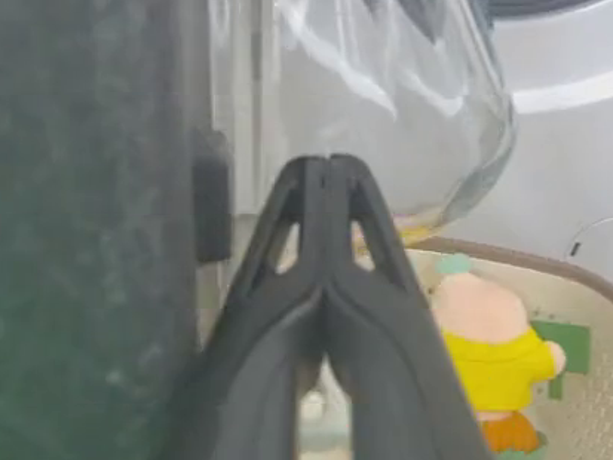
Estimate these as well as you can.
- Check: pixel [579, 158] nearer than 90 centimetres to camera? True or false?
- true
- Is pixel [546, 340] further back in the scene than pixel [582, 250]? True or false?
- false
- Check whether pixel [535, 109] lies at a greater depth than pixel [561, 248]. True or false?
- false
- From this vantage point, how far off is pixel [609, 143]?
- 58.8 centimetres
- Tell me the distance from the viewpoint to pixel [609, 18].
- 52.7 centimetres
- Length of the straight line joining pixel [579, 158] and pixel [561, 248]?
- 11.2 centimetres
